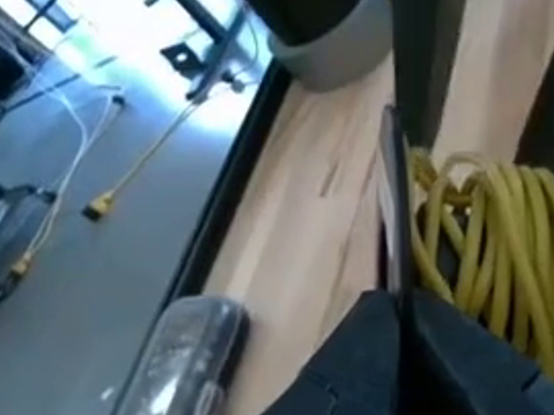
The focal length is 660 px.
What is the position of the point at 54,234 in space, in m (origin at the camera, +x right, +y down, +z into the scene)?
(-1.057, 0.128, 3.267)

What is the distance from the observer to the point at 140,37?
4.22 metres

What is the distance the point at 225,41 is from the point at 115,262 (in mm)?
1350

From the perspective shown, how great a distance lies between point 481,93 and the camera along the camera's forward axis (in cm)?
49.6

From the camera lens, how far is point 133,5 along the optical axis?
4440mm

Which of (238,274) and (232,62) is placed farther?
(232,62)

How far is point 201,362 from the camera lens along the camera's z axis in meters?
0.47

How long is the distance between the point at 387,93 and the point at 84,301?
7.389 ft

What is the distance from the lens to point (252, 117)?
2.208 feet

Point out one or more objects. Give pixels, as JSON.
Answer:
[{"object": "cord", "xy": [510, 262]}]

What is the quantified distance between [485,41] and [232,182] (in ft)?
0.85

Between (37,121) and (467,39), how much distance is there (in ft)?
14.13

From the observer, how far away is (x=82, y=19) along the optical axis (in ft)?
15.91

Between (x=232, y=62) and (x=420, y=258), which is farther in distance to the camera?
(x=232, y=62)

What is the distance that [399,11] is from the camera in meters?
0.18

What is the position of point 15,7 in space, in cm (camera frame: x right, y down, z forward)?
(-178.1, -137.5, 469.7)

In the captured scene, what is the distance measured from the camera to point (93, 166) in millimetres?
3494

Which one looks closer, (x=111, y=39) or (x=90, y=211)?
(x=90, y=211)
